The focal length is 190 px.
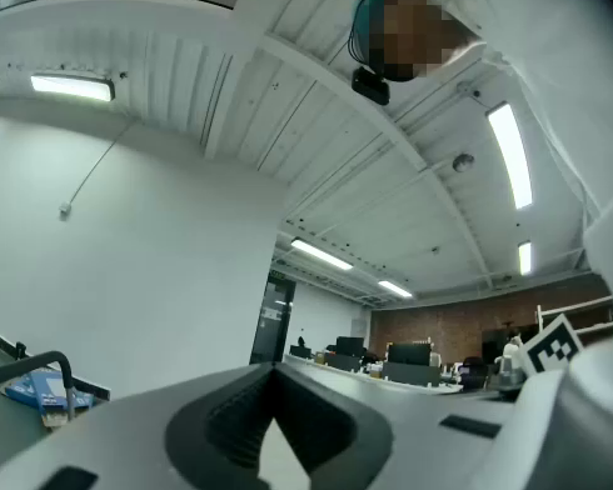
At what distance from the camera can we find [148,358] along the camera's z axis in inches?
35.83

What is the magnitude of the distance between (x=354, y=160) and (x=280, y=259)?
256.4cm

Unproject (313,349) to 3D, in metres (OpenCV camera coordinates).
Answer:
(0.234, 2.647, 4.379)

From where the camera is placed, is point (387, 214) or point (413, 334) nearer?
point (387, 214)

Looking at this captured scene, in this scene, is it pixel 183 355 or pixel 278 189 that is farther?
pixel 278 189

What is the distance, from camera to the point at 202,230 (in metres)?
1.489

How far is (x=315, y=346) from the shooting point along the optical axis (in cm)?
444.3

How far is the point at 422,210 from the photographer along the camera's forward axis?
2.352 m

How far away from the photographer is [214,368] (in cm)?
117.1

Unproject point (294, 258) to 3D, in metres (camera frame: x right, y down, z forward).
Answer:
(-0.230, 0.256, 3.702)

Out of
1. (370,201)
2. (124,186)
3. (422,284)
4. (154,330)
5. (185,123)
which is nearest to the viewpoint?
(154,330)

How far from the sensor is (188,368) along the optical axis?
1.054 meters

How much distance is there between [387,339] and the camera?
5183 millimetres

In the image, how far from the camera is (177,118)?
149.6 centimetres

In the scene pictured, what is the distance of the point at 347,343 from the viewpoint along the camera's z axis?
3.017 m

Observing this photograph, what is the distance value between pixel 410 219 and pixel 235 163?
234.4 cm

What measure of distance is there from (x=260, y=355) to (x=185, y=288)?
338.5cm

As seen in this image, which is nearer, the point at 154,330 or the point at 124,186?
the point at 154,330

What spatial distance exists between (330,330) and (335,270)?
1.878 m

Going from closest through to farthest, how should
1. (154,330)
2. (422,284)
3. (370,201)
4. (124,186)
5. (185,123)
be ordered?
(154,330)
(124,186)
(185,123)
(370,201)
(422,284)

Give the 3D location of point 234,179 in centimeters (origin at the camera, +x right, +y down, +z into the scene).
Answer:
(-73.2, -70.6, 186.5)

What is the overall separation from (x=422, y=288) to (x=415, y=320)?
40.34 inches

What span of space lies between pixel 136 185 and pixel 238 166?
1.045m
